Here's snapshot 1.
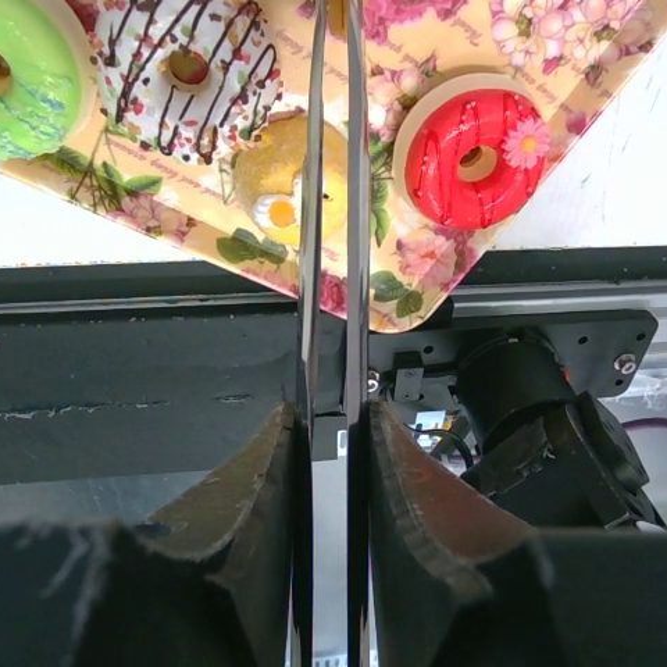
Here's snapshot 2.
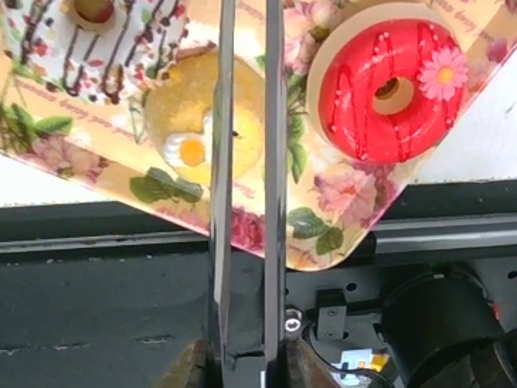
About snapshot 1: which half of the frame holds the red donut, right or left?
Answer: right
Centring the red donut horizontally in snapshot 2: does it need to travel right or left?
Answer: left
